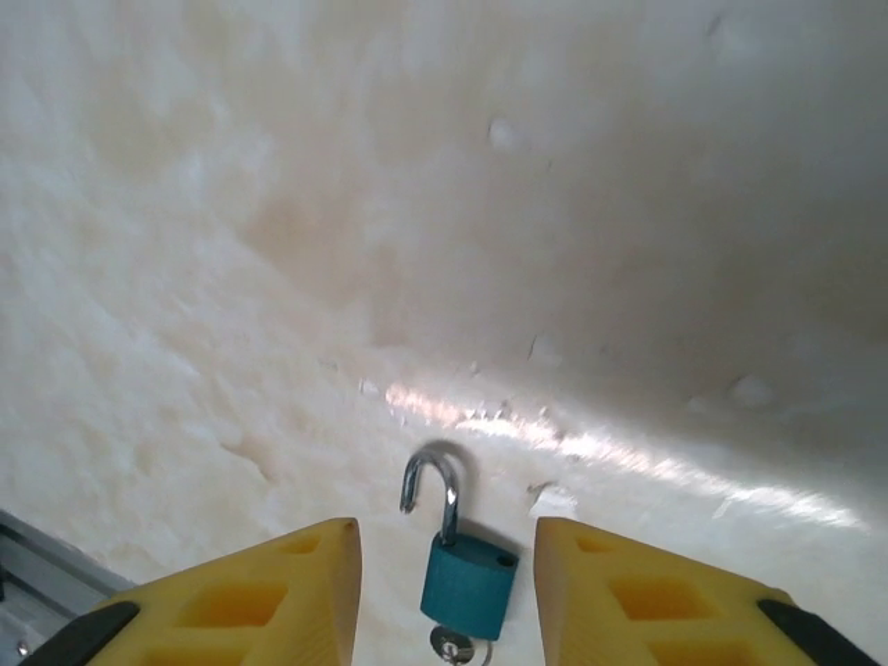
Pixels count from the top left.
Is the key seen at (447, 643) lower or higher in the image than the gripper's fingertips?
lower
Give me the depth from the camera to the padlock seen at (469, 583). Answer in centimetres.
14.9 centimeters
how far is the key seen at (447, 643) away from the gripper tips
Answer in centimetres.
8.8 centimeters
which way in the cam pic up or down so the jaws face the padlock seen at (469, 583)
down
